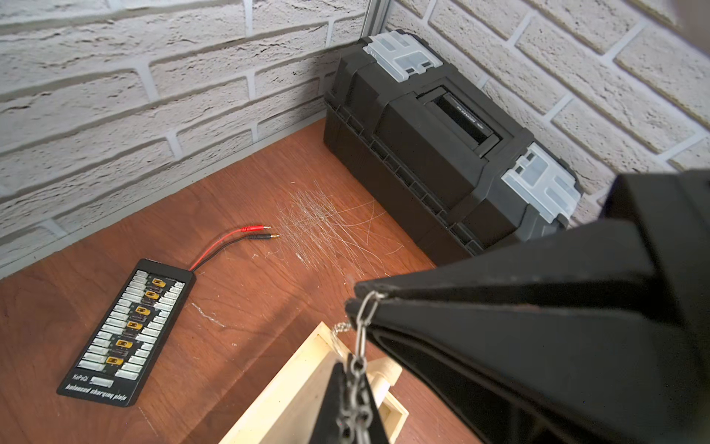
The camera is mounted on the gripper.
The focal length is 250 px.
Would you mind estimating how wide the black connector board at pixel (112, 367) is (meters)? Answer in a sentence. The span of the black connector board at pixel (112, 367) from edge to edge is 0.076 m.
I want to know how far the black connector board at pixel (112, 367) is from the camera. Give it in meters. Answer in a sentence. The distance between the lens and the black connector board at pixel (112, 367) is 0.271 m.
